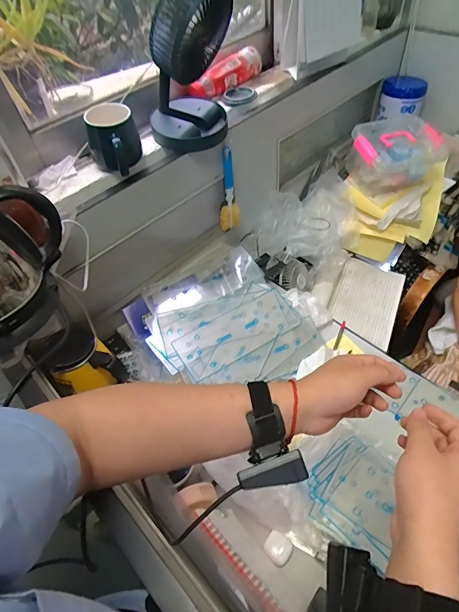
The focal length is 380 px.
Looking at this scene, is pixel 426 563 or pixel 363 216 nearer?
pixel 426 563

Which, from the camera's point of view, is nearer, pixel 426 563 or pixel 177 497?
pixel 426 563

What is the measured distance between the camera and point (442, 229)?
116.2cm

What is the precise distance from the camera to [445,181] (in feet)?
3.87

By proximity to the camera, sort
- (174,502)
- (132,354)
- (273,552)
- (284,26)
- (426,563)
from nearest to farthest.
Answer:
(426,563) < (174,502) < (273,552) < (132,354) < (284,26)

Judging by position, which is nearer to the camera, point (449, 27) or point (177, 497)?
point (177, 497)

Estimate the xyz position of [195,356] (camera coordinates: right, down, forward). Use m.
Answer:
(-0.071, 0.106, 0.798)

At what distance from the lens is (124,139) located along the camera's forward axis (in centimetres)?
71.0

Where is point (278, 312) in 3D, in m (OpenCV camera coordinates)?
(0.114, 0.015, 0.883)

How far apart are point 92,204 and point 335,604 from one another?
666 millimetres

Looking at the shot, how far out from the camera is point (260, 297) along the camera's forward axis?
0.90 meters

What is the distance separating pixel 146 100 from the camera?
823 mm

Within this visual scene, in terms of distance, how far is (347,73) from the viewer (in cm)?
108.4

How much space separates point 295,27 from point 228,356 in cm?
81.9

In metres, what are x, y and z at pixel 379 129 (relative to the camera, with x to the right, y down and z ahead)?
(0.461, -0.542, 1.173)

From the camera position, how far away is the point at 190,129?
0.80 m

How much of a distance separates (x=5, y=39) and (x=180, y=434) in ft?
3.63

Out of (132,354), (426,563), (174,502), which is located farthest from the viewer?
(132,354)

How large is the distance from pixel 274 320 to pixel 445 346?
1.943ft

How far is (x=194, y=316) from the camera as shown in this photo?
0.85 m

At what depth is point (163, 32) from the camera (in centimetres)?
62.4

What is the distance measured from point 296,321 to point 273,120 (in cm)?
51.6

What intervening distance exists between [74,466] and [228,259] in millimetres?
691
